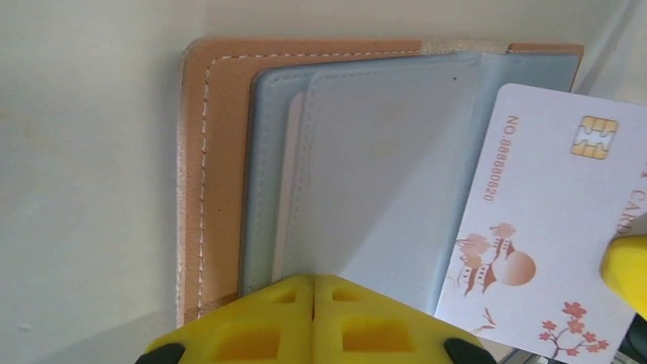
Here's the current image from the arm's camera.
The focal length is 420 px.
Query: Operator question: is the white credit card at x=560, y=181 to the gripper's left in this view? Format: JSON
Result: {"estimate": false}
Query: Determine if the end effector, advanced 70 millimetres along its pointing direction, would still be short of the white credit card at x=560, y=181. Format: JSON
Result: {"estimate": false}
